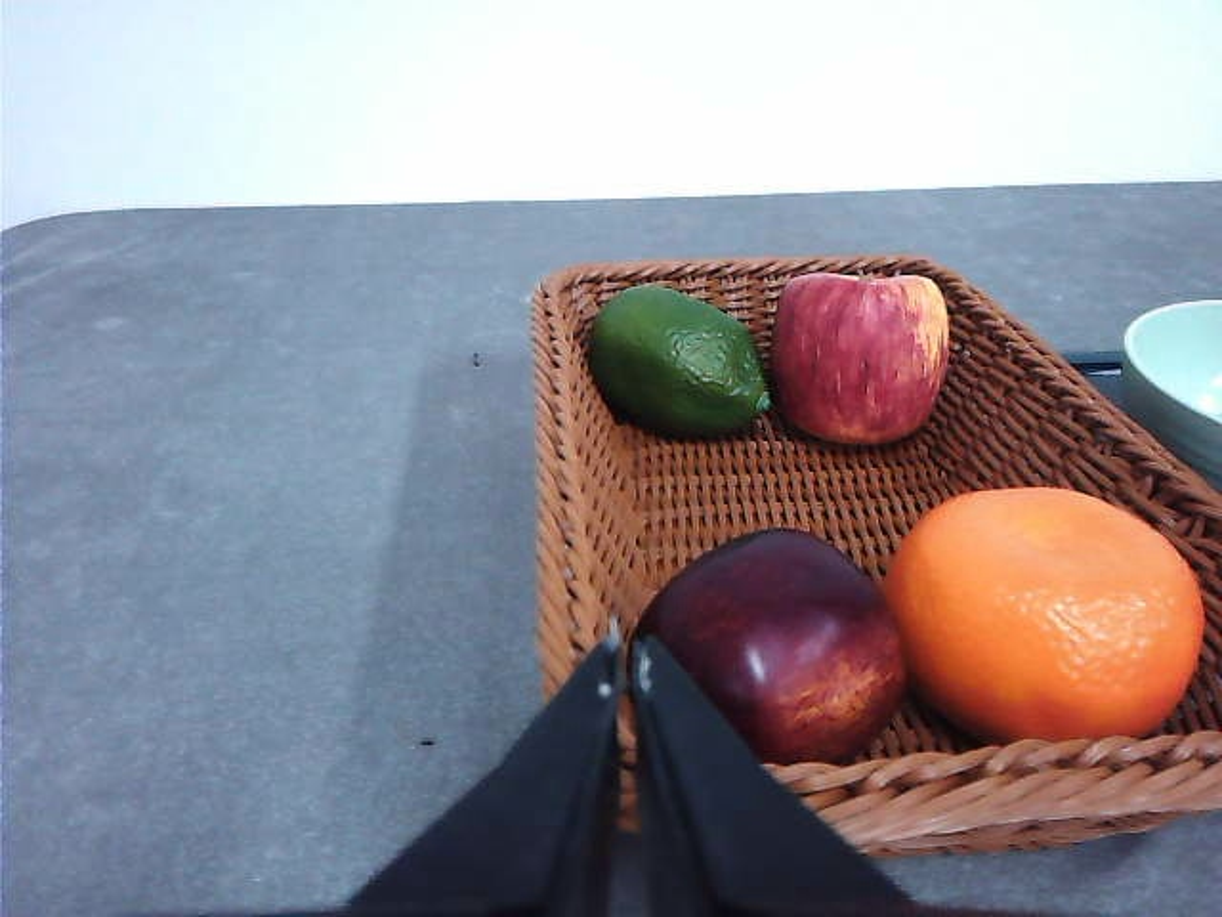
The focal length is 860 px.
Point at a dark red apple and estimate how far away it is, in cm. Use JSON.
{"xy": [787, 635], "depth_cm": 19.8}
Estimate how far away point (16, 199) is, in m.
0.655
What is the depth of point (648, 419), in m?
0.367
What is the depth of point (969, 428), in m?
0.351
